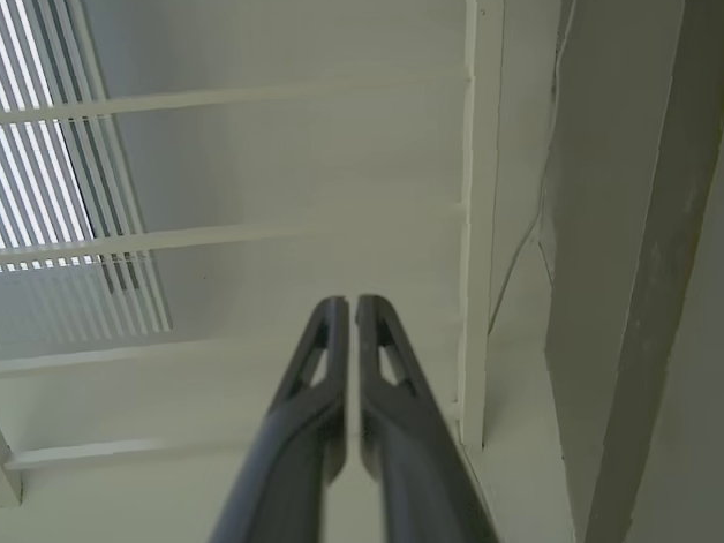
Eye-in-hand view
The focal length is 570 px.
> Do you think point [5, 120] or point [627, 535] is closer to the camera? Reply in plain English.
Point [5, 120], it seems.
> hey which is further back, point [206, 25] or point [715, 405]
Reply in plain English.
That's point [206, 25].
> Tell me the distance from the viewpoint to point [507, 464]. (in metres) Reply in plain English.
Point [507, 464] sits about 1.006 meters away.
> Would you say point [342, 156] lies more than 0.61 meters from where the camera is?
Yes
